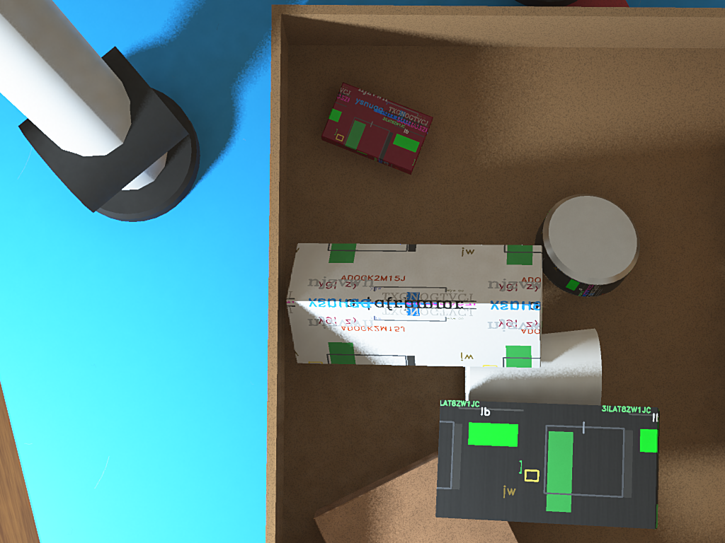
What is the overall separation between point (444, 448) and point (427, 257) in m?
0.16

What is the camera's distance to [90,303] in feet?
4.23

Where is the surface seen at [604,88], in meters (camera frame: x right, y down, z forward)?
(0.213, -0.162, 1.298)

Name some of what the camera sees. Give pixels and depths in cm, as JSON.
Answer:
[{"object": "box", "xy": [377, 128], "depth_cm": 127.2}]

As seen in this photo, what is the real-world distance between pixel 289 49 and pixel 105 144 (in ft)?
0.85

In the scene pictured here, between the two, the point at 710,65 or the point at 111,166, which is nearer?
the point at 111,166

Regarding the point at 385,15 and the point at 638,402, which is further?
the point at 638,402

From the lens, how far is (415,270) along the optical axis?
1.19 metres

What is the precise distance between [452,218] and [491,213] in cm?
3.4

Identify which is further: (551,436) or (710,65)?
(710,65)

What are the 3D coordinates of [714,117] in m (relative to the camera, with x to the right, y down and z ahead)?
(0.309, -0.135, 1.296)

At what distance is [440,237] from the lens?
1290mm

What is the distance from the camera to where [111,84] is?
3.492 feet

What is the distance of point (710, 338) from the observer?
1284mm

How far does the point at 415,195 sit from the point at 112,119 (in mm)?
316

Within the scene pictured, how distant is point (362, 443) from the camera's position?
1279mm

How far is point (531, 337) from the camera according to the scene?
46.41 inches

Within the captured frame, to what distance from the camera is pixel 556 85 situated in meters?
1.30
